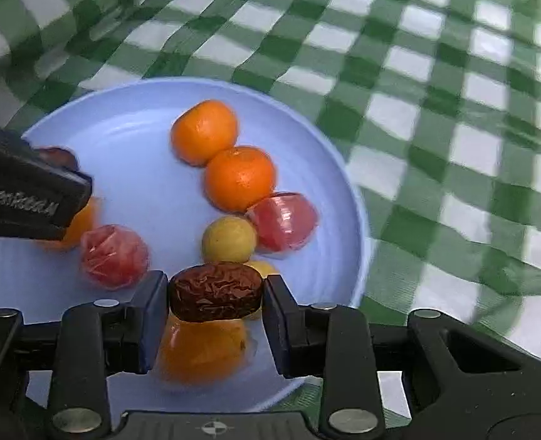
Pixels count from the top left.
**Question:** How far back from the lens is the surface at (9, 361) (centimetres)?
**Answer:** 7.3

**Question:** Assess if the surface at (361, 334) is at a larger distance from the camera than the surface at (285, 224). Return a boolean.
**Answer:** False

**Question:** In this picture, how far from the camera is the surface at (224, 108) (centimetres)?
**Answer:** 24.7

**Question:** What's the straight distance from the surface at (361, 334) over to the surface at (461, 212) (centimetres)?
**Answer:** 19.1

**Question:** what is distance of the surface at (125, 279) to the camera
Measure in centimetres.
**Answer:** 20.5

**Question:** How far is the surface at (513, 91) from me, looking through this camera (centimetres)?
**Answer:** 31.2

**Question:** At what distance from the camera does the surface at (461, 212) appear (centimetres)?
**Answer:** 25.4

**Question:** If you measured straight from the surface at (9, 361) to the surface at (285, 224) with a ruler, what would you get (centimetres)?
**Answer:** 16.1

